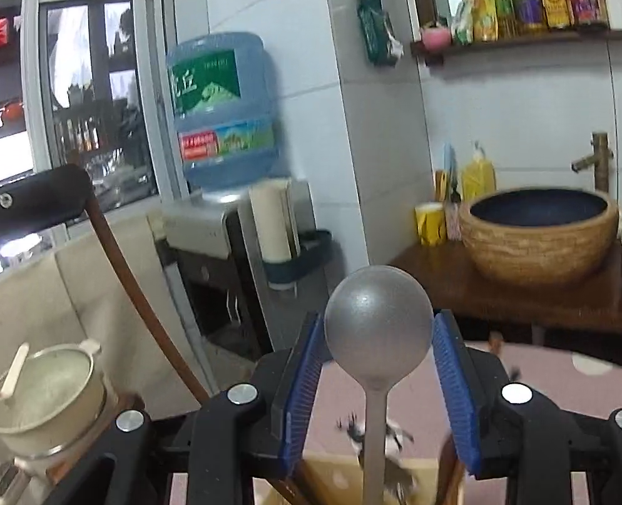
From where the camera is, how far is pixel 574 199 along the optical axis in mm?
804

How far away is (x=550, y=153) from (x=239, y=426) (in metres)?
1.12

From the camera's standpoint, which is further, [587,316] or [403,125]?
[403,125]

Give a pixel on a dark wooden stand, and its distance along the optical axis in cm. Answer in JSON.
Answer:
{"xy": [555, 301], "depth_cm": 64.3}

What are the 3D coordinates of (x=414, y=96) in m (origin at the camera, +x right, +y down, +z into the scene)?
(0.308, -0.481, 1.082)

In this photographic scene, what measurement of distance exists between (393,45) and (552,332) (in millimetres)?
783

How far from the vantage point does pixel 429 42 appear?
937 millimetres

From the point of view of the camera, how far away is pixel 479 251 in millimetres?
760

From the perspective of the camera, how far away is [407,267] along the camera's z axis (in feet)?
3.22

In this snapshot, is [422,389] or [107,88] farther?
[107,88]

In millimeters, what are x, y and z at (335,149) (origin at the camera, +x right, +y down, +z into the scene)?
(56, -253, 921)

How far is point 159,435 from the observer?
0.08 m

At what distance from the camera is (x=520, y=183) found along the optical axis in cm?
100.4

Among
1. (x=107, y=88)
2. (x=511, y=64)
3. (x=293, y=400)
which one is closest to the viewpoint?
(x=293, y=400)

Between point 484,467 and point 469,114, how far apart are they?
1.16 meters

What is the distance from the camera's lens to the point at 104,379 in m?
0.72

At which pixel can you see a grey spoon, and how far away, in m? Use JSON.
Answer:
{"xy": [378, 326], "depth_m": 0.121}

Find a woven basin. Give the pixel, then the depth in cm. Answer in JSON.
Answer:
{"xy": [540, 235], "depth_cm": 63.0}

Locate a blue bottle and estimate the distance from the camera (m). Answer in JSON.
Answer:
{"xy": [224, 110], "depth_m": 0.851}

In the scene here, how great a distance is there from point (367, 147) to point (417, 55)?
15.54 inches

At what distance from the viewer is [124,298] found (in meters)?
1.00

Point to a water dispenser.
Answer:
[221, 232]
